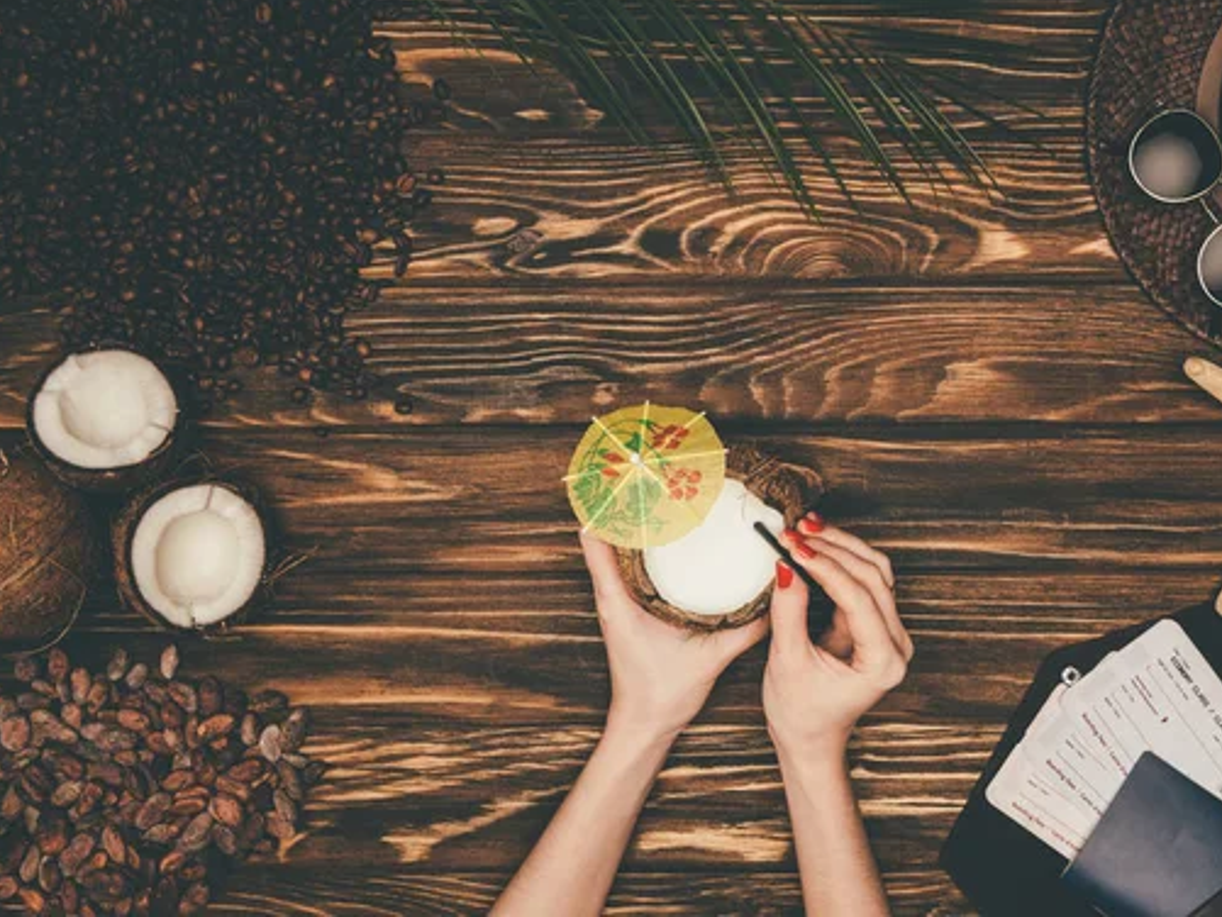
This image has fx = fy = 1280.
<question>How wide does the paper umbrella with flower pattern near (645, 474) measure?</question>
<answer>3.1in</answer>
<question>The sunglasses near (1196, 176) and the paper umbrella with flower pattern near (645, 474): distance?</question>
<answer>14.2in</answer>
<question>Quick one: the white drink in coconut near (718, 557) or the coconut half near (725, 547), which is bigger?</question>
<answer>the coconut half</answer>
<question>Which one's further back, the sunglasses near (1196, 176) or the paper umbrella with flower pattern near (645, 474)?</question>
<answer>the sunglasses</answer>
